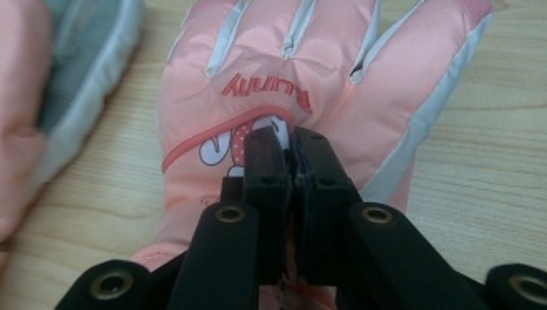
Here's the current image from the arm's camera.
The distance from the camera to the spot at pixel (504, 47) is 20 cm.
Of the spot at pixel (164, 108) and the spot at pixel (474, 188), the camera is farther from the spot at pixel (474, 188).
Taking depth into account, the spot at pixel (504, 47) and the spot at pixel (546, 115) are 4 cm apart.
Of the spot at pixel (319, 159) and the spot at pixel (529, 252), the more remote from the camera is the spot at pixel (529, 252).
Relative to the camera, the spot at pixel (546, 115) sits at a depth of 18 cm.
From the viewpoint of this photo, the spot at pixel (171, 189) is 12 cm away.
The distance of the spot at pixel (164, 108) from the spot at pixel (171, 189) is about 3 cm.
